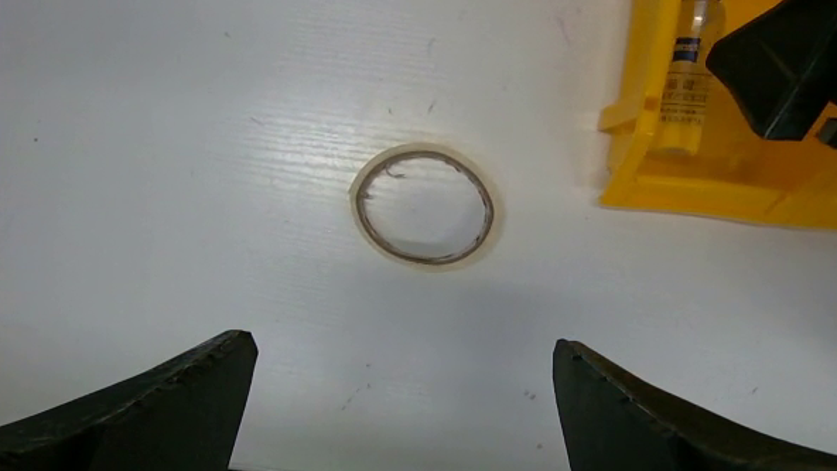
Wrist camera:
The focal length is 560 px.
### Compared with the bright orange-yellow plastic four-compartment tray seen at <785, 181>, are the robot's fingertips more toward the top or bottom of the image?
bottom

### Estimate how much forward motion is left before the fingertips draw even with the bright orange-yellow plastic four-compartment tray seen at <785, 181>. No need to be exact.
roughly 184 mm

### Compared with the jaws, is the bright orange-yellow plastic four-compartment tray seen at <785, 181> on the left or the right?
right

